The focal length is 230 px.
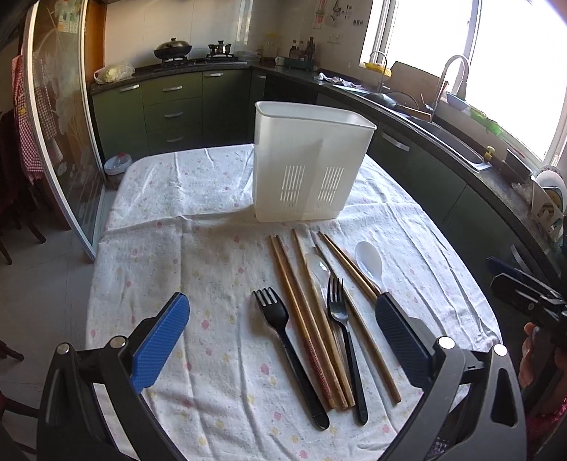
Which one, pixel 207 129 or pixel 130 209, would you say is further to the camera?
pixel 207 129

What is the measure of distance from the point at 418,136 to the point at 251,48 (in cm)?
205.0

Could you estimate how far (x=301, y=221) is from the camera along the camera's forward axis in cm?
33.2

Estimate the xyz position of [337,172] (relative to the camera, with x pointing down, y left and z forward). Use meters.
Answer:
(-0.075, -0.069, 0.280)

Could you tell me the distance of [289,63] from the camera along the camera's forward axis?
5.044 feet

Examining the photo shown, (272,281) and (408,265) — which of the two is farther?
(408,265)

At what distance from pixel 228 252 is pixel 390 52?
5.683ft

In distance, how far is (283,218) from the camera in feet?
1.059

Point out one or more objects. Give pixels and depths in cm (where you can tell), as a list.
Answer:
- chopsticks (306, 319): 23.1 cm
- outer fork (275, 313): 22.1 cm
- white holder (309, 165): 26.4 cm
- clear spoon (322, 269)

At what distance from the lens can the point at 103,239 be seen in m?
0.254

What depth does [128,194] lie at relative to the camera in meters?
0.328

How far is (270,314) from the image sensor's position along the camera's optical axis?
22.0 centimetres

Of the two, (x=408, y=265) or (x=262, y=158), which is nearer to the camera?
(x=262, y=158)

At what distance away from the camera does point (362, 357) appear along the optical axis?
0.668 feet

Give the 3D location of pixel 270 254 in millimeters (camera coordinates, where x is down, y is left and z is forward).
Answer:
(31, 17, 286)

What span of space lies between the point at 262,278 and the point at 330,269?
0.280ft

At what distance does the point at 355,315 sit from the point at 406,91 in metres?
1.317

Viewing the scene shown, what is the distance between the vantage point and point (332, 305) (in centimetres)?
23.8
